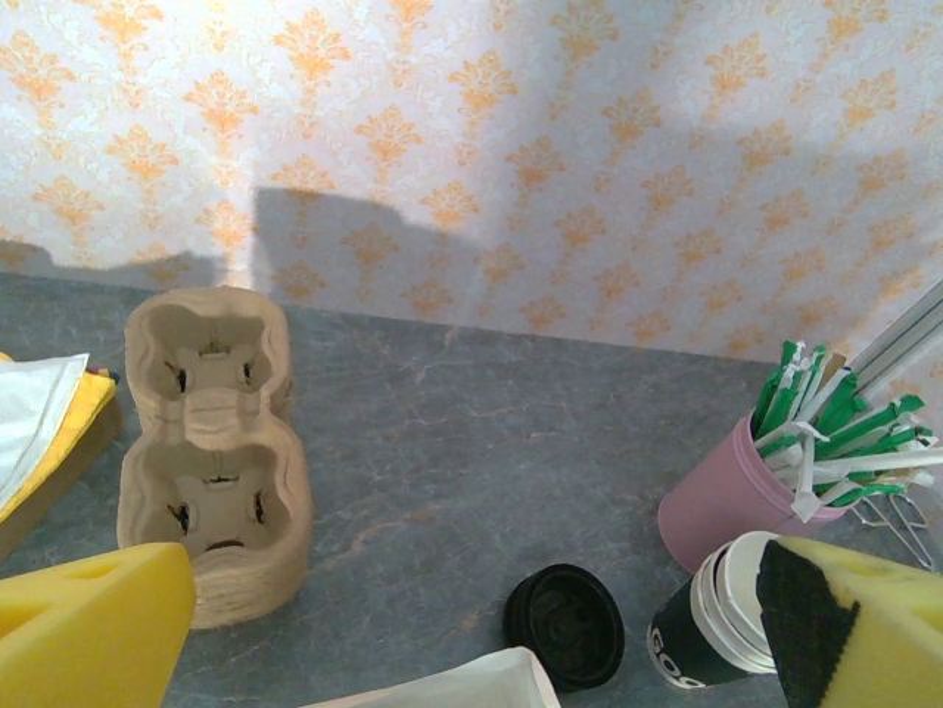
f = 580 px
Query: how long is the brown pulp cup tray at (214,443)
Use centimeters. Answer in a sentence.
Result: The real-world length of the brown pulp cup tray at (214,443) comes to approximately 23.6 cm.
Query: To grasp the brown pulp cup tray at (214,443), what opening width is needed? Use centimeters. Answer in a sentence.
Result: The brown pulp cup tray at (214,443) has a width of 10.4 cm.
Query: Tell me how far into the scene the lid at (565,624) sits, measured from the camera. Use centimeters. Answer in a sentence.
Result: The camera depth at the lid at (565,624) is 46.0 cm.
